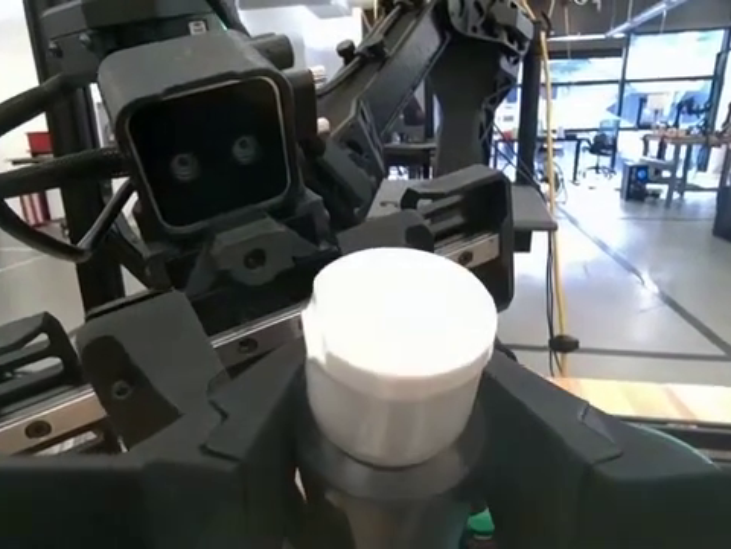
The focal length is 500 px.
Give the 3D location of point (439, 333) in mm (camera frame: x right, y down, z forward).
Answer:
(10, 8, 68)

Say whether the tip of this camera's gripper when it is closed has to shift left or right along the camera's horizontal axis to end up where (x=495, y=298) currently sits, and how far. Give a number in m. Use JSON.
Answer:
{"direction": "right", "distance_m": 0.044}

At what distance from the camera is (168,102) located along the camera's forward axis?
130mm

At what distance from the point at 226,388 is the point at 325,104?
25.3 cm

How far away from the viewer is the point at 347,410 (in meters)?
0.069

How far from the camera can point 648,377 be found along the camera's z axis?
231.3 cm

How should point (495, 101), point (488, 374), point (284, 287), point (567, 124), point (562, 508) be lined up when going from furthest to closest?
point (567, 124), point (495, 101), point (284, 287), point (488, 374), point (562, 508)

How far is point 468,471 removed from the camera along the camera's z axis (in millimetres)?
80

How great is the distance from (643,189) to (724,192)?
83.7 centimetres

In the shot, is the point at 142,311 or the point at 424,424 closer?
the point at 424,424

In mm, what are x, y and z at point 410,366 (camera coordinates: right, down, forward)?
(6, 12, 63)

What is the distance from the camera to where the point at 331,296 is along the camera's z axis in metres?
0.074

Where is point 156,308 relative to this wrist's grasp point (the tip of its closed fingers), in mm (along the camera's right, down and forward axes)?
(-60, -10, 16)

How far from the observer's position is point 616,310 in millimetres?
3068

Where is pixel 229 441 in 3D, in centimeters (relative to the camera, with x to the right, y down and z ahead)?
(-1.7, 2.1, 6.0)

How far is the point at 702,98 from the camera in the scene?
4902mm

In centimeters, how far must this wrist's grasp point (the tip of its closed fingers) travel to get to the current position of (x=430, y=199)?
7.3

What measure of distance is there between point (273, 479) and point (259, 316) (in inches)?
3.32

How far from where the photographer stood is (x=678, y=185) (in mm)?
5126

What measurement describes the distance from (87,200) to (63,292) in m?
3.389

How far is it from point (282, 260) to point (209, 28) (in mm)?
100

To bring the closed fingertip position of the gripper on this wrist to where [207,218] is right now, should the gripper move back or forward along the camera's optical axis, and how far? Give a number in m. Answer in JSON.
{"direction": "forward", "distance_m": 0.042}

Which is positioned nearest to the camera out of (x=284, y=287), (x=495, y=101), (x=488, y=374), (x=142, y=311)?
(x=488, y=374)

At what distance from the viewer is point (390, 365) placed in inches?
2.48

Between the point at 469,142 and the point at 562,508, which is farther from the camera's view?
the point at 469,142

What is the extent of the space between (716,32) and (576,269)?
2954 mm

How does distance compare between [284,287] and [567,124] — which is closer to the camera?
[284,287]
